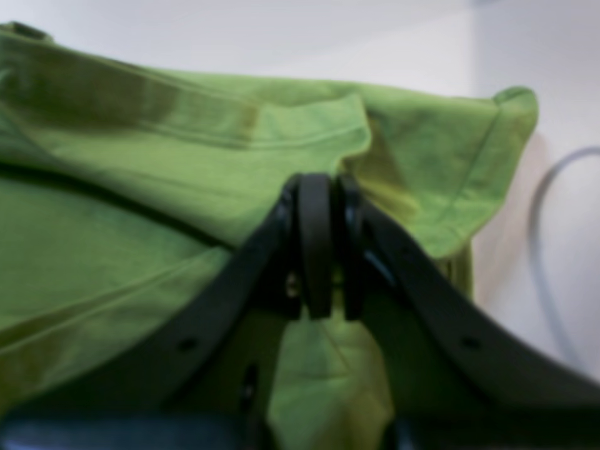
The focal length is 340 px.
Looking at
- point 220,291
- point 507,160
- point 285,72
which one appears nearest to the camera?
point 220,291

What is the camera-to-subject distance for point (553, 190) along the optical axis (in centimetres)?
15.4

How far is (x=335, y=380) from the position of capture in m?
0.121

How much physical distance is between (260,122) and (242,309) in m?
0.091

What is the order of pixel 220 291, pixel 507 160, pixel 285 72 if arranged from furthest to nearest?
1. pixel 285 72
2. pixel 507 160
3. pixel 220 291

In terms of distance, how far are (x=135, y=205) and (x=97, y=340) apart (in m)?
0.050

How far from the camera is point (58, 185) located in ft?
0.460

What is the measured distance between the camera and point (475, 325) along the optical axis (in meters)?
0.058

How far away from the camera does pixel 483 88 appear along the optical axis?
0.547ft

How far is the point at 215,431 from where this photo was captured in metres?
0.039

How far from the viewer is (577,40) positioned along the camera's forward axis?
17.8 centimetres

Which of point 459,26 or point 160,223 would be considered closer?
point 160,223

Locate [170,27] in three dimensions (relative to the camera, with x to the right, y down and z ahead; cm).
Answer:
(-6.0, -9.3, 16.7)

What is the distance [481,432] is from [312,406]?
0.316 feet

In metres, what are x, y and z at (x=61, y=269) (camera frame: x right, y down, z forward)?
(-0.087, 0.016, 0.134)

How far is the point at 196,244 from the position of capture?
0.450 feet

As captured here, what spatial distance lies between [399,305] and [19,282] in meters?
0.136

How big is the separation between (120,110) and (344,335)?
119 millimetres

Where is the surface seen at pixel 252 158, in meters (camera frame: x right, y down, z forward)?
(-0.018, -0.026, 0.138)

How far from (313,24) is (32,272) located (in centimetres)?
16.1

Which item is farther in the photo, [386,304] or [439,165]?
[439,165]

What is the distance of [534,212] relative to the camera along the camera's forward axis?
0.496 ft

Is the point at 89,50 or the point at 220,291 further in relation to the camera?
the point at 89,50
